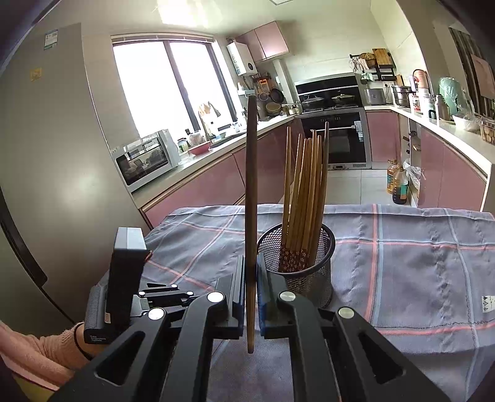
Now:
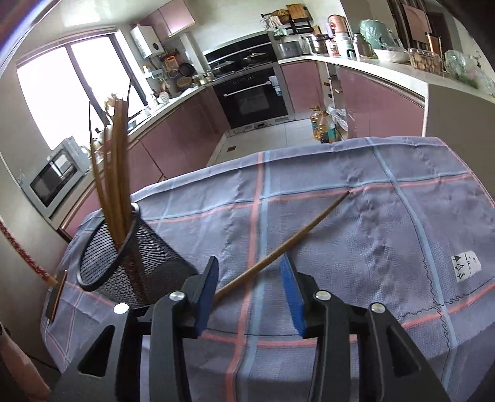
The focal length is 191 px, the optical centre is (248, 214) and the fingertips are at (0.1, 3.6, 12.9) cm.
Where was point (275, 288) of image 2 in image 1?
[387, 299]
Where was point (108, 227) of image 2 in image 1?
[281, 233]
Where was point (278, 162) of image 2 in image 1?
[387, 216]
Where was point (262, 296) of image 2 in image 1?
[379, 303]
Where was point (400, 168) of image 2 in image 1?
[462, 235]
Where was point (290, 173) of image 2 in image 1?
[396, 226]
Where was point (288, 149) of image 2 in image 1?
[393, 207]
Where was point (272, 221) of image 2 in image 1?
[386, 257]
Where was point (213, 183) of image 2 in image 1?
[336, 219]
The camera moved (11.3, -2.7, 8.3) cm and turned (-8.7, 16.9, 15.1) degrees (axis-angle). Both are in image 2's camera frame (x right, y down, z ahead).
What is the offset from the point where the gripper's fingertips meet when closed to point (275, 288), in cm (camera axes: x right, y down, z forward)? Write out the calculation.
In image 1: (387, 299)
Lens distortion: too large to triangulate
Estimated depth ≈ 15.2 cm
Right of the camera ≈ 2.2 cm
Down from the camera ≈ 6.3 cm
From the fingertips = (right, down, depth) - fingertips = (2.2, 6.3, 15.2) - (0.1, 3.6, 12.9) = (2.1, 2.7, 2.3) cm
Between the fingers? no
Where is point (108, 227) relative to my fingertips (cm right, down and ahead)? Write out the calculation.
In image 1: (281, 233)
Lens distortion: too large to triangulate
Estimated depth ≈ 15.2 cm
Right of the camera ≈ -14.1 cm
Down from the camera ≈ 1.4 cm
From the fingertips = (right, down, depth) - fingertips = (-14.1, 1.4, 15.2) - (0.1, 3.6, 12.9) = (-14.2, -2.2, 2.3) cm
Between the fingers? no
